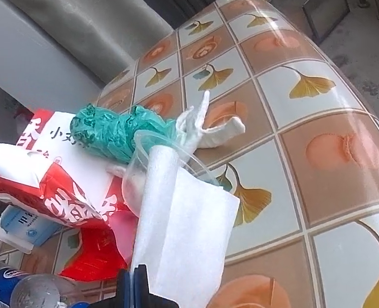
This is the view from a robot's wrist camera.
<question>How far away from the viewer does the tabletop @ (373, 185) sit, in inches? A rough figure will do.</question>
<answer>about 7 inches</answer>
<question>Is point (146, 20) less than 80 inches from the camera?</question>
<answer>yes</answer>
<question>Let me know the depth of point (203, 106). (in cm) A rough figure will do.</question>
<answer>about 32 centimeters</answer>
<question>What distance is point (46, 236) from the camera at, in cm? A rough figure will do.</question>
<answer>about 37 centimeters</answer>
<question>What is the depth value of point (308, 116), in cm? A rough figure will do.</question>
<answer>about 26 centimeters</answer>
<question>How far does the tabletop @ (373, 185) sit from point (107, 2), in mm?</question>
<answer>about 893 millimeters</answer>
